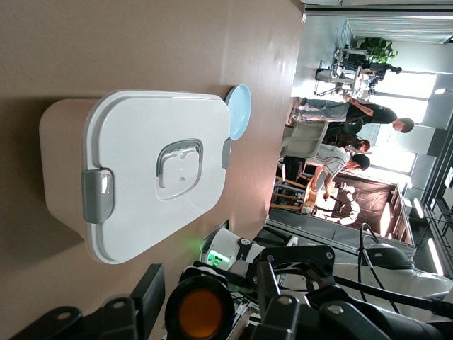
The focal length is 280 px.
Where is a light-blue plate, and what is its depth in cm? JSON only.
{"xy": [239, 112], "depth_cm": 93.0}
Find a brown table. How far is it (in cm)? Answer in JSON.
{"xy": [141, 42], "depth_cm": 50.6}
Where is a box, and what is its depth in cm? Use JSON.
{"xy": [152, 173], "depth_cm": 38.6}
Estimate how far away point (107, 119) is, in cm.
30.0
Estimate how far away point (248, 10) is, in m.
0.83
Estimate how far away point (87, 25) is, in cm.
41.0
